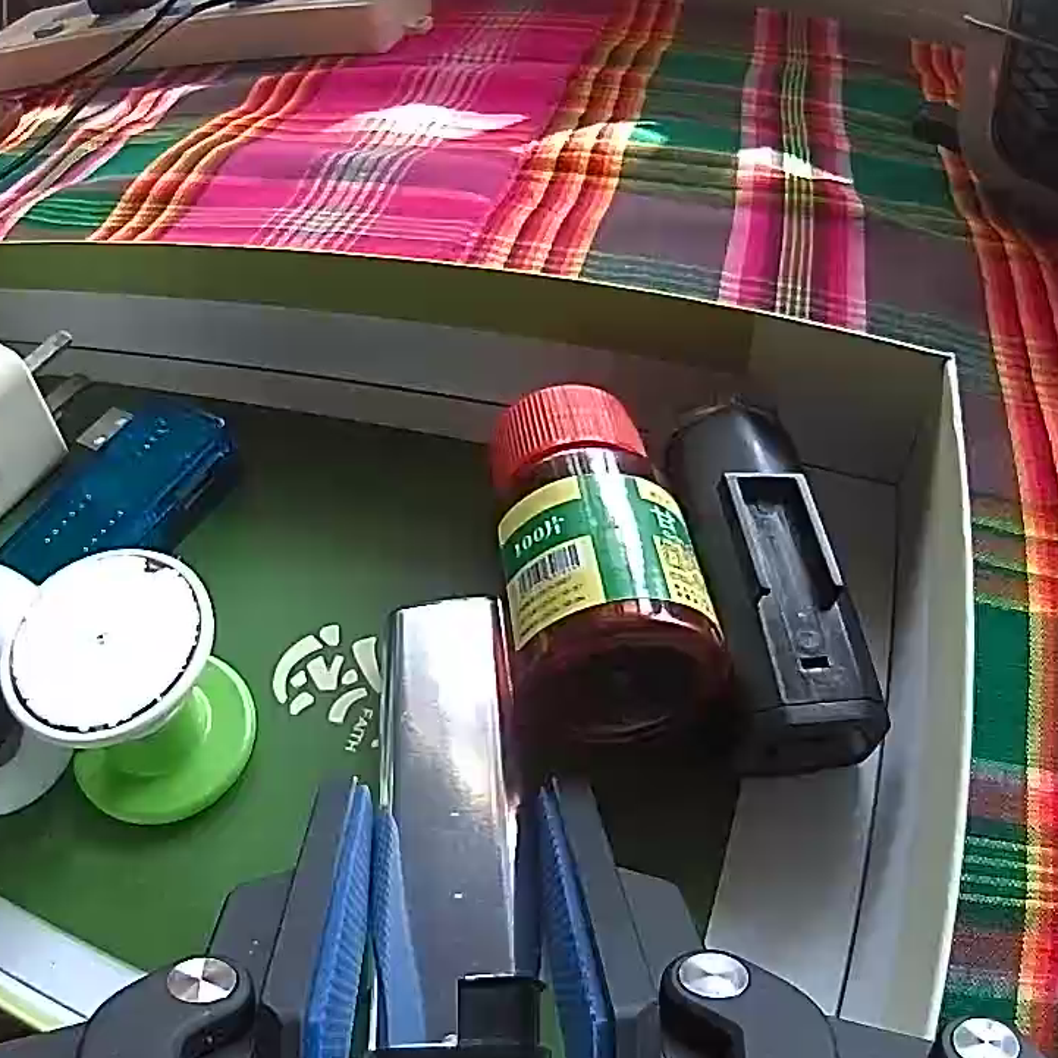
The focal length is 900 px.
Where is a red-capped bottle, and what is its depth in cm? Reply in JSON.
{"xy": [615, 637], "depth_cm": 12.1}
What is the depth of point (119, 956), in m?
0.128
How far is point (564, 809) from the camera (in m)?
0.109
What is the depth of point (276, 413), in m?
0.199
